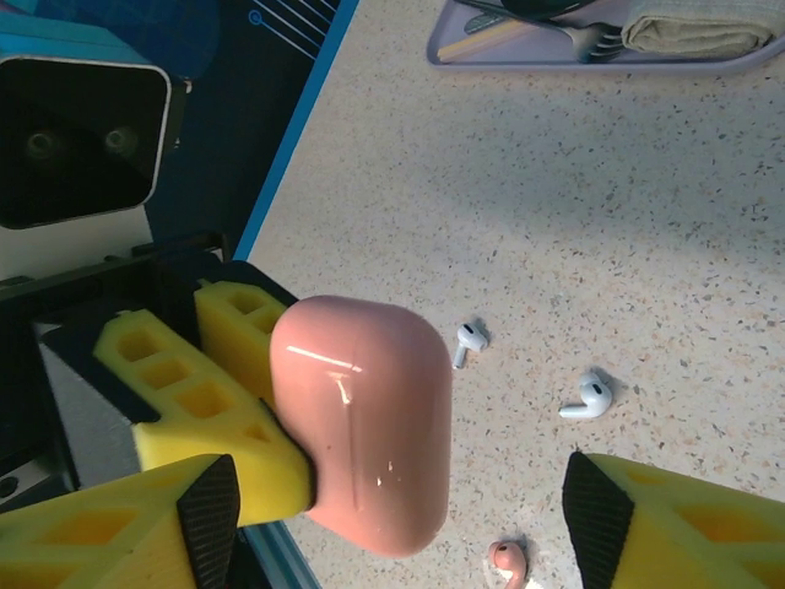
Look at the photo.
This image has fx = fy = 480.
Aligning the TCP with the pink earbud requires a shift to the right.
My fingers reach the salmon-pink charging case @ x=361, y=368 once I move 8 mm to the left, 19 mm up and 9 mm forward.
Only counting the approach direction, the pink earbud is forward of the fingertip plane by 107 mm.
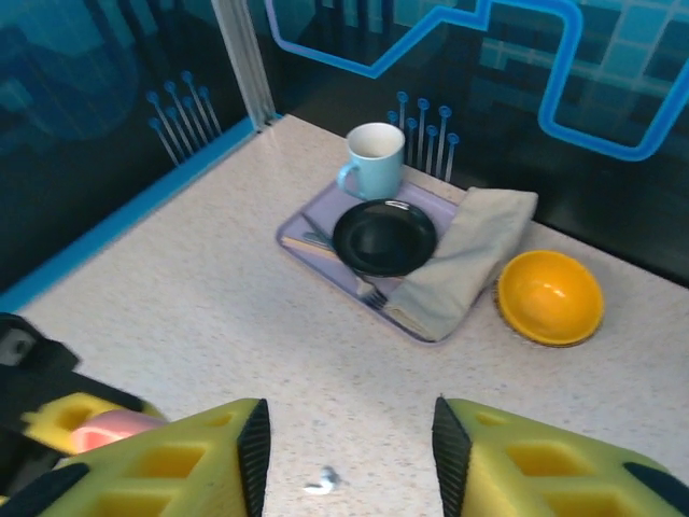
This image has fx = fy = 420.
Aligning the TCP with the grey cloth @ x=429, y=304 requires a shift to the right.
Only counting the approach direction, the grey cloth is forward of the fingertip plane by 383 mm.
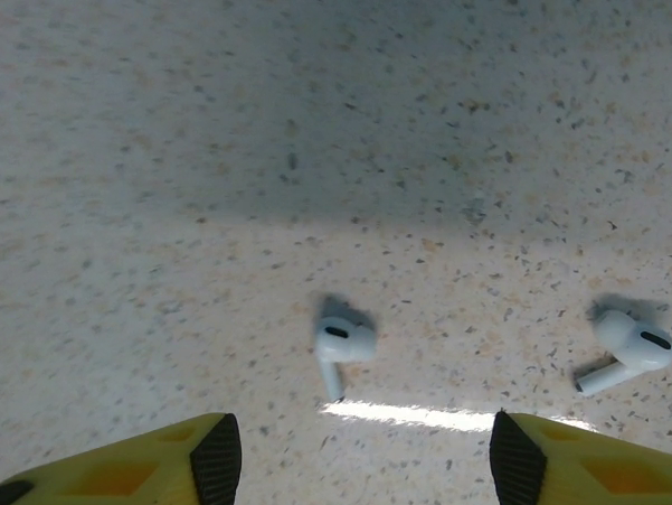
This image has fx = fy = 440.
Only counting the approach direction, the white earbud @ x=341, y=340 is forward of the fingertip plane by 54 mm.
